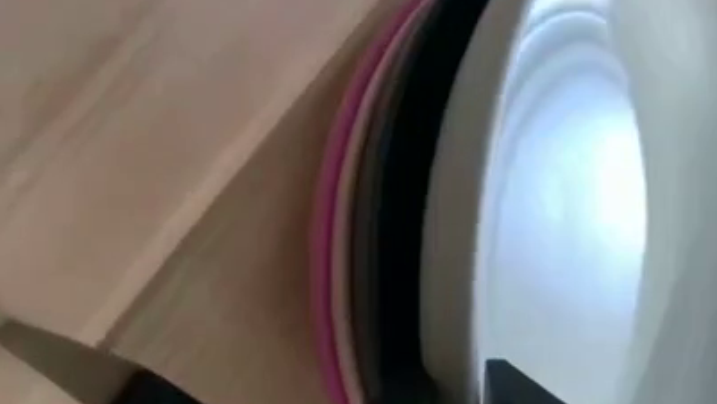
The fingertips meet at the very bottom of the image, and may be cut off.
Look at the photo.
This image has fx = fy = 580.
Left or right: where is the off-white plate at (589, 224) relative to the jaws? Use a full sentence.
In the photo, the off-white plate at (589, 224) is found to the right of the gripper.
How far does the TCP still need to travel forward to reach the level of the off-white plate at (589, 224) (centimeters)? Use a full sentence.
For the fingertips to be even with the off-white plate at (589, 224), the arm must advance 7 centimeters.
